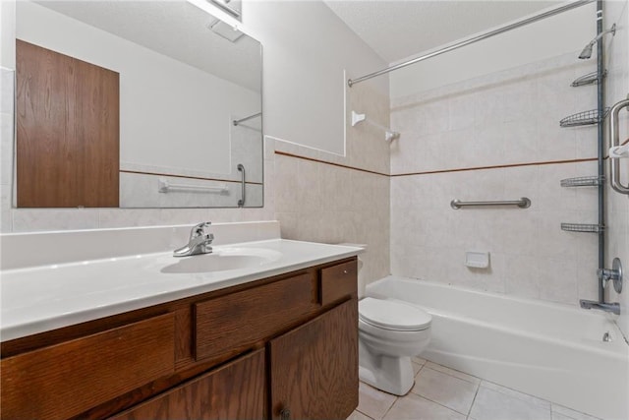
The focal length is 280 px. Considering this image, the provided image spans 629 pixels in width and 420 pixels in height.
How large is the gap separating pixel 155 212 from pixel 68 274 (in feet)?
1.25

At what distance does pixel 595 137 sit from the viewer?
170 centimetres

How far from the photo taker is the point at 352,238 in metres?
2.05

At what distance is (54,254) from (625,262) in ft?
7.32

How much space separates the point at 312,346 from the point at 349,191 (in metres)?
1.27

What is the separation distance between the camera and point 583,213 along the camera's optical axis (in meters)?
1.75

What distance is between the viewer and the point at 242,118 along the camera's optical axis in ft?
4.41

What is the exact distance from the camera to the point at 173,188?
1.11 m

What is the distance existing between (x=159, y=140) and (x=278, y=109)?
66 cm

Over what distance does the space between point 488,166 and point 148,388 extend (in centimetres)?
234

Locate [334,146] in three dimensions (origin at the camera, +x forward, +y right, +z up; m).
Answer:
(1.91, 0.14, 0.44)

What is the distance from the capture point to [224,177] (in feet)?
4.23

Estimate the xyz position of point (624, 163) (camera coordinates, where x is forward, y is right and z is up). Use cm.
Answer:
(125, 141, 21)

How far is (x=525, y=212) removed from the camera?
194cm

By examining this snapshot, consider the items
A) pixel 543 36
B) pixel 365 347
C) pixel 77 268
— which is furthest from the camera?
pixel 543 36

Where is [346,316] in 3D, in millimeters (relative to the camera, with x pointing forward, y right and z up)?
(1111, 129, -427)

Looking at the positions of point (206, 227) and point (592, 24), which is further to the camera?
point (592, 24)

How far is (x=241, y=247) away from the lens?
1.20 meters

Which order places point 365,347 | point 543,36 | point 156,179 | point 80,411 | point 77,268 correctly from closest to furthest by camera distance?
point 80,411, point 77,268, point 156,179, point 365,347, point 543,36

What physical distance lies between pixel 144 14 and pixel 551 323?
2.73m

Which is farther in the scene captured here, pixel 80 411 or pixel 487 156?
pixel 487 156

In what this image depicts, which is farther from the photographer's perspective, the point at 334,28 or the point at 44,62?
the point at 334,28

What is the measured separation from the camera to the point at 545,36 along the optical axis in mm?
1868
